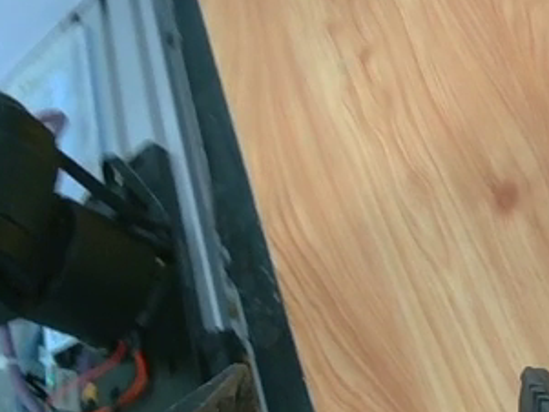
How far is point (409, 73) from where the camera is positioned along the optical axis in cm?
38.3

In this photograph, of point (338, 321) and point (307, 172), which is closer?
point (338, 321)

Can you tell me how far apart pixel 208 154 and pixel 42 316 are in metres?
0.143

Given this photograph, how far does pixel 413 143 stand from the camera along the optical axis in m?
0.360

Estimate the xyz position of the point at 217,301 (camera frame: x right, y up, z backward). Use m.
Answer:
(-0.027, -0.049, -0.406)

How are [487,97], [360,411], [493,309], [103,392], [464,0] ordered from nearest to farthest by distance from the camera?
[493,309] < [360,411] < [487,97] < [464,0] < [103,392]

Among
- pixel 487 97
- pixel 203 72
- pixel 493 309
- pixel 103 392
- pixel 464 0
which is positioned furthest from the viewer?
pixel 203 72

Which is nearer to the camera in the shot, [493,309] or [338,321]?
[493,309]

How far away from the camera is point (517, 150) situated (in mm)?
318

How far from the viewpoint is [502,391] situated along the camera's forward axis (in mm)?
273

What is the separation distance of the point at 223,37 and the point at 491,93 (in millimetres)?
216

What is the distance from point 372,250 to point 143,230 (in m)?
0.136

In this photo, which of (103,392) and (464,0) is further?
(103,392)

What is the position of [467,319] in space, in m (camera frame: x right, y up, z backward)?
(0.075, -0.044, -0.297)

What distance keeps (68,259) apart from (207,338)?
73 mm

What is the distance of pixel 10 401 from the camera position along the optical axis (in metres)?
0.486

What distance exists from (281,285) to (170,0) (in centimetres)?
30.4

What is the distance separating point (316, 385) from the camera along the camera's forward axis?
1.100 feet

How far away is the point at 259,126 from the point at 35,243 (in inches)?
5.71

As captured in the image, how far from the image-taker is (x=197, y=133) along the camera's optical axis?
49.4cm

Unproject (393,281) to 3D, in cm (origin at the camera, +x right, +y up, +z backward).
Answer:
(5.1, -3.2, -33.2)

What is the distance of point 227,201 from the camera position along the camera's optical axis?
1.454 feet

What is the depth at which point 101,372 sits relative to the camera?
41.9 cm
